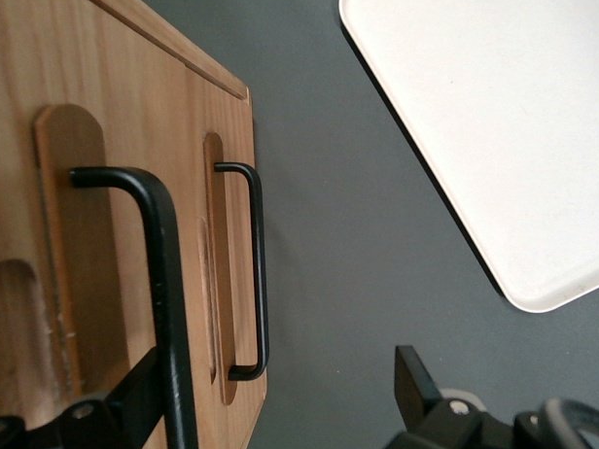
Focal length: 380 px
Check whether the point at (86, 205) lies at a greater depth than the point at (294, 285).
Answer: No
Which is closer to the camera if you compare the point at (193, 348) and the point at (54, 157)? Answer in a sentence.
Answer: Checking the point at (193, 348) against the point at (54, 157), the one with less depth is the point at (54, 157).
What's the spatial distance between the point at (294, 210) and the point at (286, 431) (cm)? Answer in a sentence.
Answer: From the point at (294, 210) to the point at (286, 431) it is 27.2cm.
Any idea how far the point at (294, 285) is from the point at (193, 348) (cm)? Answer in a sentence.
Answer: A straight line from the point at (294, 285) to the point at (193, 348) would be 20.2cm long.
